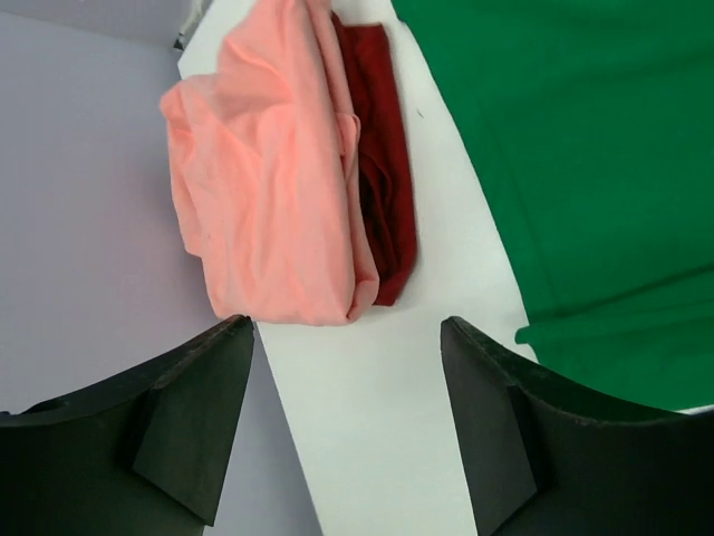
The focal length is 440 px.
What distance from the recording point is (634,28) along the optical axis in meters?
0.205

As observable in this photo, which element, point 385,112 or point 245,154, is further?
point 245,154

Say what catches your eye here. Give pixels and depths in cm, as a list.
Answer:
- dark red cloth (385,168): 30.5 cm

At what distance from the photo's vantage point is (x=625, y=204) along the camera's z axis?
220 mm

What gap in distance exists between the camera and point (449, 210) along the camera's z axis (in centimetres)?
29.2

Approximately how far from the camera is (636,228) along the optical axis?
8.57 inches

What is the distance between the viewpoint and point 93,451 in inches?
2.59

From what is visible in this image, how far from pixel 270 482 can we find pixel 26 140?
417 millimetres

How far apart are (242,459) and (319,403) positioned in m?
0.112

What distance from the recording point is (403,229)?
31.2cm

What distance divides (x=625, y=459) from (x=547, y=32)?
0.247 meters

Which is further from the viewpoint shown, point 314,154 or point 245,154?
point 245,154

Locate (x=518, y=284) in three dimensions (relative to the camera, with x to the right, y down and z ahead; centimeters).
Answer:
(9.6, 0.6, 26.6)

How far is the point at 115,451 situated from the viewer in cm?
7.2

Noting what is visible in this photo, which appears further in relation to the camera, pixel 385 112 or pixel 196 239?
pixel 196 239

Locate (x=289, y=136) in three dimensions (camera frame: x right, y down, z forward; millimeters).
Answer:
(-51, -100, 316)

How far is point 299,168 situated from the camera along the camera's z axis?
302 millimetres

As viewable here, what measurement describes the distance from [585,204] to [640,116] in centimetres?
4.8
